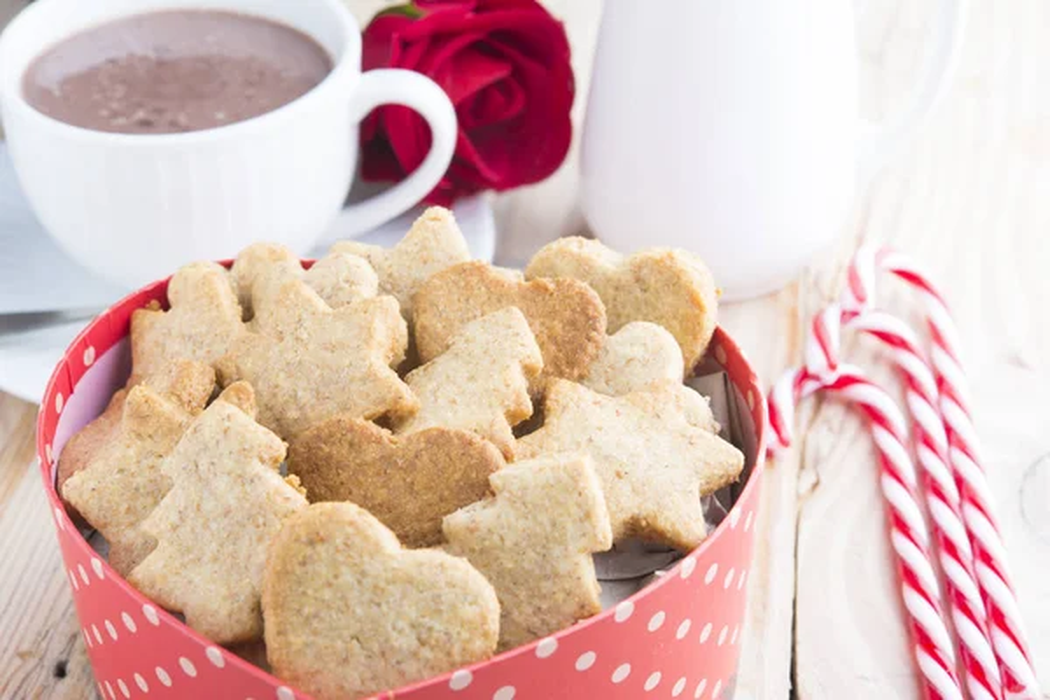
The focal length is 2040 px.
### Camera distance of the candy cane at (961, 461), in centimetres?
It's roughly 58.3 centimetres from the lens.

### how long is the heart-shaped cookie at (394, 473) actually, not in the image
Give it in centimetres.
Roughly 4.5 centimetres.

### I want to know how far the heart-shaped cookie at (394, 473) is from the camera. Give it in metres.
Maybe 0.456 metres.

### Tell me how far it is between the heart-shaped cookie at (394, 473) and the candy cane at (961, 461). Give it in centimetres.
They're about 20.0 centimetres apart.

